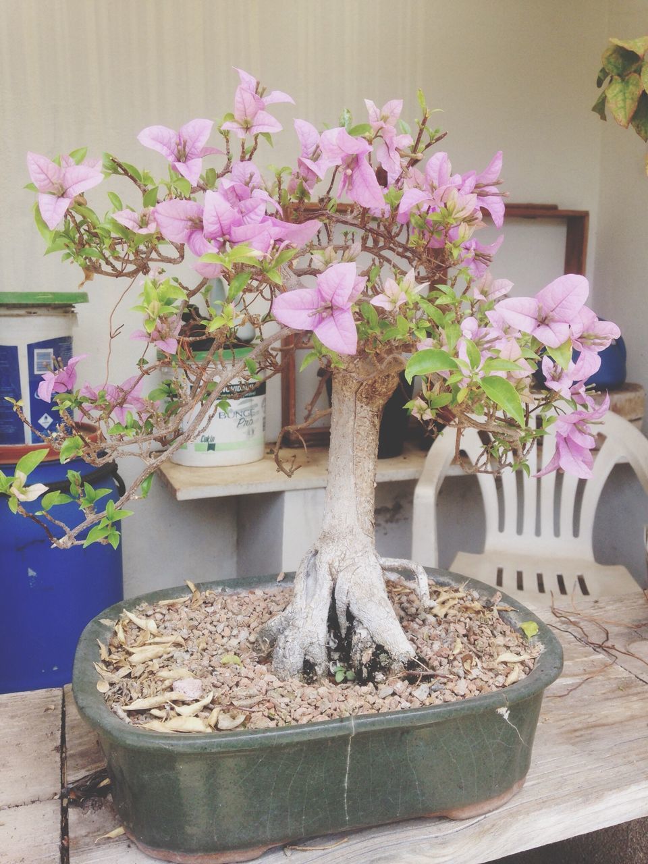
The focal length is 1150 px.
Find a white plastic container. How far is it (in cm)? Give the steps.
Position in the image: (229, 426)
Opposite edges: (206, 466), (250, 349)
Size in the image = √((250 - 206)² + (466 - 349)²) = 125 px
True size ≈ 17.2 cm
Depth = focal length · true size / size in the image = 1150 · 17.2 / 125 = 158.2 cm
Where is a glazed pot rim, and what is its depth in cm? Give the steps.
Position in the image: (304, 730)
Opposite edges: (76, 696), (560, 668)
Size in the image = √((560 - 76)² + (696 - 668)²) = 485 px
True size ≈ 31.7 cm
Depth = focal length · true size / size in the image = 1150 · 31.7 / 485 = 75.2 cm
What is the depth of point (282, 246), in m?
0.706
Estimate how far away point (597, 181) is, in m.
1.950
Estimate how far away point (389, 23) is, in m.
1.746
